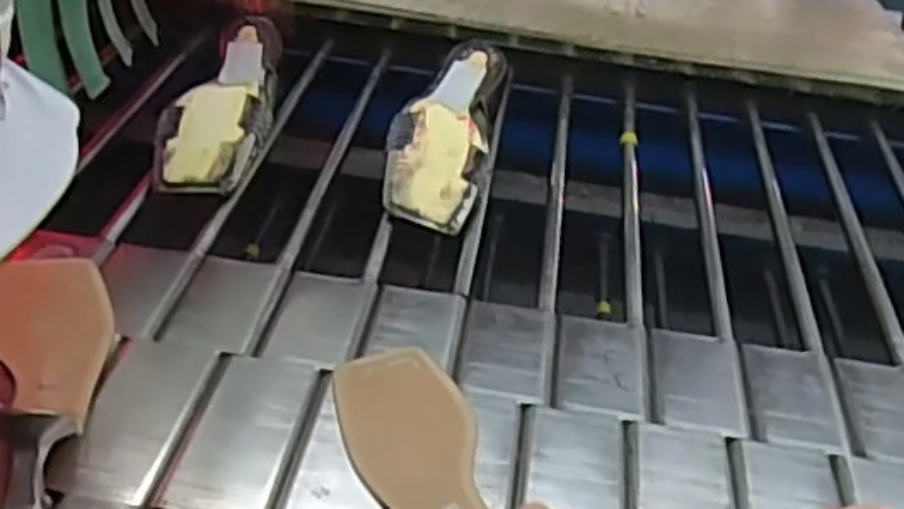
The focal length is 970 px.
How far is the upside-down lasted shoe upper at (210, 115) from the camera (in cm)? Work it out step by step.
Opposite edges: (272, 20), (155, 190)
Actual size ≈ 17.4 cm
Apparent size = sqrt((272 - 155)^2 + (190 - 20)^2) = 206 px
Depth = focal length * actual size / apparent size = 970 * 17.4 / 206 = 81.9 cm
